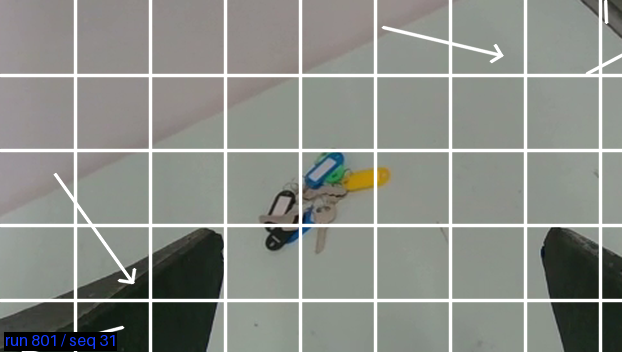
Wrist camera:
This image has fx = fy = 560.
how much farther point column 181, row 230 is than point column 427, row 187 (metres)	0.109
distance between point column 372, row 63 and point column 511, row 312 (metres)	0.361
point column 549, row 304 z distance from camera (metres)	0.393
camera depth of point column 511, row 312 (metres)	0.402
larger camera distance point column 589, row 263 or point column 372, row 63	point column 372, row 63
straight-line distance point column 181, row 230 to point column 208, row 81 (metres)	0.195
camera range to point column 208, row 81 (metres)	0.707
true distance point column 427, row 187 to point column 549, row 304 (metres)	0.161
